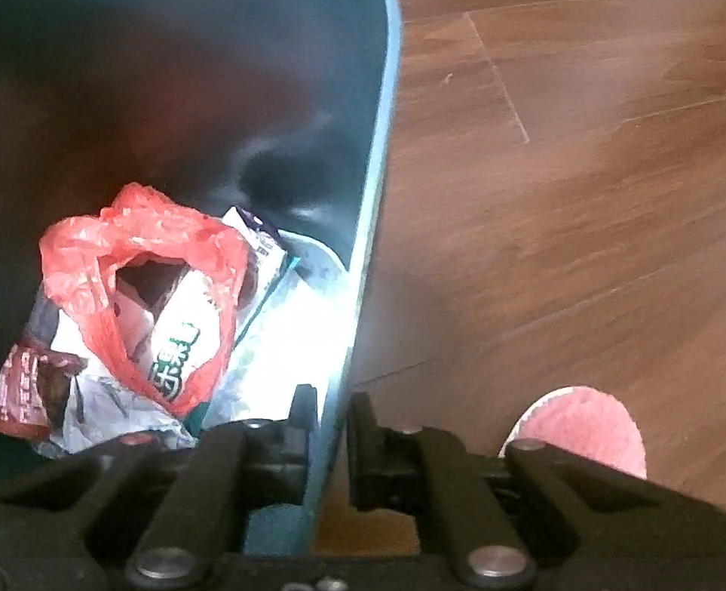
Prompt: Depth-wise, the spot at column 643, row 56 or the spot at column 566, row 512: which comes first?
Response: the spot at column 566, row 512

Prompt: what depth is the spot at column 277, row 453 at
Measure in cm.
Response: roughly 9.8 cm

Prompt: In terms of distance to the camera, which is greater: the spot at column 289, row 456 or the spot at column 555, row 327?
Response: the spot at column 555, row 327

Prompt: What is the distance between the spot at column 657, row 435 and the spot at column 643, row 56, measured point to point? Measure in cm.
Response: roughly 35.8 cm

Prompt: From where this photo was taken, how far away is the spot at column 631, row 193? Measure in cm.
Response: roughly 44.2 cm

